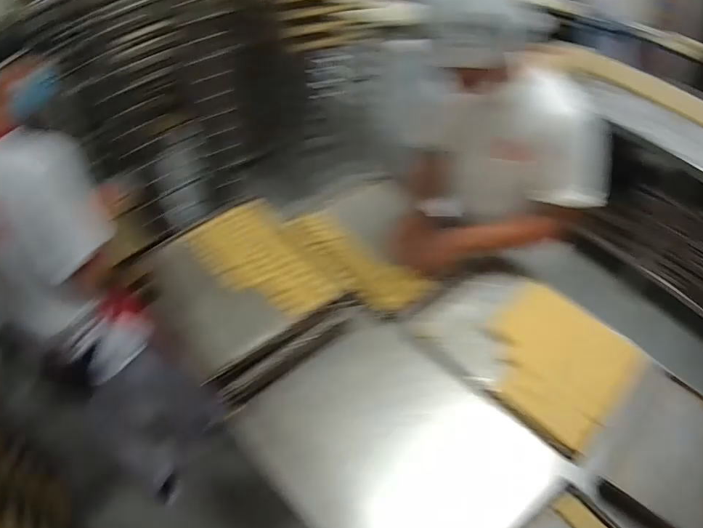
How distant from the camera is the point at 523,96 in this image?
32.98 inches

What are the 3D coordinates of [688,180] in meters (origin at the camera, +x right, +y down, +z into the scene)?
(1.367, -0.378, 1.437)

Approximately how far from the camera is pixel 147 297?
104.8cm

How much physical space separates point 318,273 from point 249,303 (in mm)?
166

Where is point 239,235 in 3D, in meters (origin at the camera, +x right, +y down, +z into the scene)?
(-0.261, -0.067, 1.020)

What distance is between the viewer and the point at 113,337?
3.171 feet

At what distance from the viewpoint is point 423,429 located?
749 millimetres

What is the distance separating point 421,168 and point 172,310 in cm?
77.9

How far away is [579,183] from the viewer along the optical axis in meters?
0.860

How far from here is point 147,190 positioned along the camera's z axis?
6.355 ft

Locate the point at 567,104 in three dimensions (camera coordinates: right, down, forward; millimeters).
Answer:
(454, -356, 844)

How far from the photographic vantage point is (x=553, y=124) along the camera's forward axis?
84.5 cm

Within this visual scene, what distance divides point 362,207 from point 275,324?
0.506m

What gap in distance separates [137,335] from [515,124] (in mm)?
1014

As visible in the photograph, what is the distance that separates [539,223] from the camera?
3.297ft

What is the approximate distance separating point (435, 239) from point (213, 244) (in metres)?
0.509

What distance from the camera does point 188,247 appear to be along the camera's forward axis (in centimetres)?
103.5

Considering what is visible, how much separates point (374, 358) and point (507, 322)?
0.958 feet
